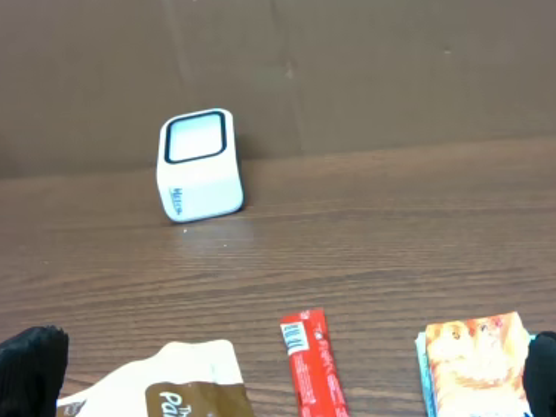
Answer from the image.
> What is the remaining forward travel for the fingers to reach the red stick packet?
around 5.1 in
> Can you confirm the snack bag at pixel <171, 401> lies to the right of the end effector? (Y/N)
N
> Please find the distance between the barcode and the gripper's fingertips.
around 10.1 in
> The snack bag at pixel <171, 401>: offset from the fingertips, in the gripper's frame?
3.0 in left, 6.6 in down, 5.2 in forward
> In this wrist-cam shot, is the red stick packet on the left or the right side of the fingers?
right
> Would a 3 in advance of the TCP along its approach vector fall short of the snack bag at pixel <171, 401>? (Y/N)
Y
